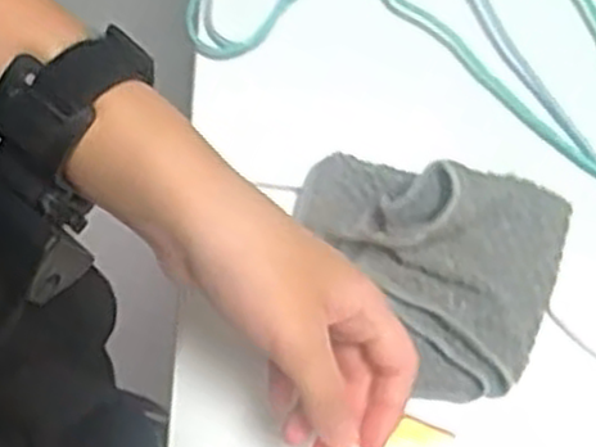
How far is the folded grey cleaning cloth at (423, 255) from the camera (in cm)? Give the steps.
Endpoints: (292, 212), (570, 212)
Actual size ≈ 14.3 cm
Size in the image = 570 - 292 = 278 px
Focal length ≈ 920 px
Depth = focal length × actual size / size in the image = 920 × 14.3 / 278 = 47.3 cm
